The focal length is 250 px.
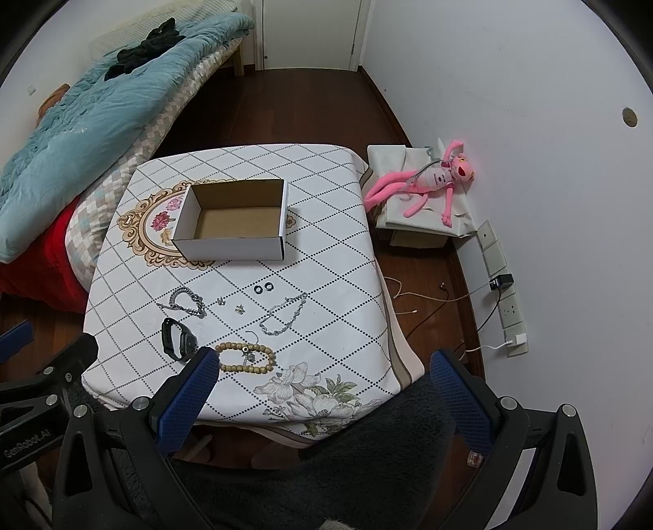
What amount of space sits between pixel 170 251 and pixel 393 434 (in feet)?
1.548

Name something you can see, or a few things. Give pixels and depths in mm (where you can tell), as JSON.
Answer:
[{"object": "thick silver chain bracelet", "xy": [187, 302]}, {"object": "thin silver chain", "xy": [283, 316]}, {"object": "black smart band", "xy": [176, 337]}, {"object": "wooden bead bracelet", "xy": [245, 358]}, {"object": "pink plush toy", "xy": [428, 184], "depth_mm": 801}]

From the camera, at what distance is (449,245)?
0.914 m

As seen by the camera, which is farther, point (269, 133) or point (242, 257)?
point (269, 133)

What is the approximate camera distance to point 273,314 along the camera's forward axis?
37.1 centimetres

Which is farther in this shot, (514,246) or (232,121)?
(232,121)

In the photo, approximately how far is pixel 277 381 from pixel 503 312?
0.685 metres

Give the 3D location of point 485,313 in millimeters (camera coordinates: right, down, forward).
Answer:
(546, 125, 719)

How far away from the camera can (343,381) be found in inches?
13.38

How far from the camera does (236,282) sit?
0.386 meters

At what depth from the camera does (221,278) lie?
387 millimetres

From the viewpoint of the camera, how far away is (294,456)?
1.456 ft

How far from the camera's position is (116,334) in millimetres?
323

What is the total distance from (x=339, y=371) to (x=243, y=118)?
1.517 m

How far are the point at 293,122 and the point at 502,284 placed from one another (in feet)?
4.340

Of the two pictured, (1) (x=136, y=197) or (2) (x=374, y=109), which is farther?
(2) (x=374, y=109)

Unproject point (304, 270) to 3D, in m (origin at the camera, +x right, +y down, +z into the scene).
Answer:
(-0.031, -0.010, 0.405)

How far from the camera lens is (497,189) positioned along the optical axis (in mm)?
607
